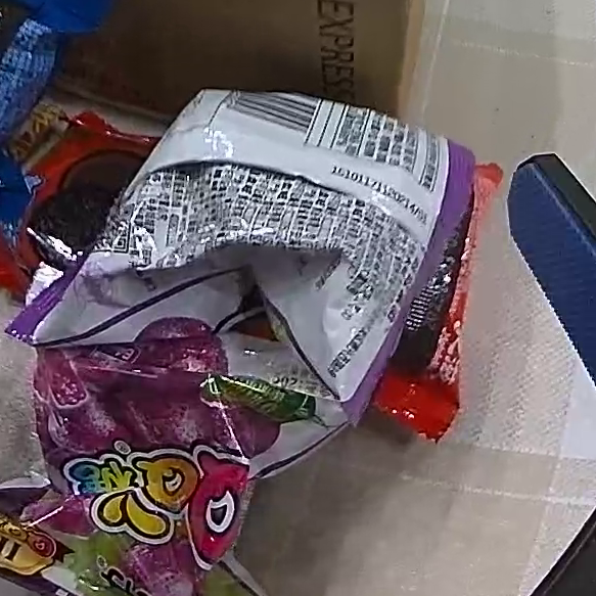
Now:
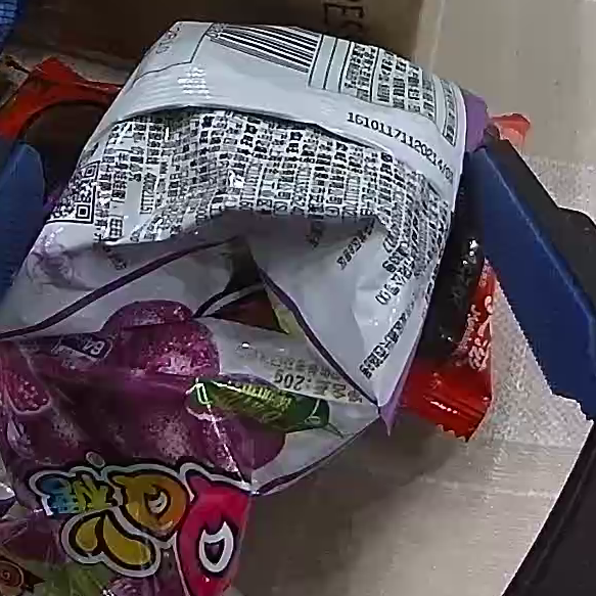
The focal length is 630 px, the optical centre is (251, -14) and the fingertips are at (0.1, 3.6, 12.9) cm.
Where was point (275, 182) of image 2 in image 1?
[265, 222]
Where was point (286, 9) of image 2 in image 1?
[288, 69]
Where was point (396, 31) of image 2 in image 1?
[380, 90]
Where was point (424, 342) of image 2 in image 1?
[390, 355]
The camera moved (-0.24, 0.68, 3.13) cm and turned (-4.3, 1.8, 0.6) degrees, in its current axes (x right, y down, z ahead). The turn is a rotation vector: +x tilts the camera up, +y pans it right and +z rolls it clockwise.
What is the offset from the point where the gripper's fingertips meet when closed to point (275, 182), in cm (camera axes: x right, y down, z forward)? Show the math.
Match in image 1: (265, 222)
Lens distortion: too large to triangulate
Depth by eye ≈ 9.8 cm
Right of the camera ≈ 0.4 cm
Down from the camera ≈ 3.2 cm
Offset = (right, down, depth) - fingertips = (0.4, 3.2, 9.8) - (0.1, 3.6, 12.9) = (0.3, -0.4, -3.1) cm
Between the fingers? maybe
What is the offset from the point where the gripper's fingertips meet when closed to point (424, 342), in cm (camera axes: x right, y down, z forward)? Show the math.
Match in image 1: (390, 355)
Lens distortion: too large to triangulate
Depth by eye ≈ 12.4 cm
Right of the camera ≈ 4.0 cm
Down from the camera ≈ 8.2 cm
Offset = (right, down, depth) - fingertips = (4.0, 8.2, 12.4) - (0.1, 3.6, 12.9) = (3.9, 4.6, -0.5) cm
Between the fingers? no
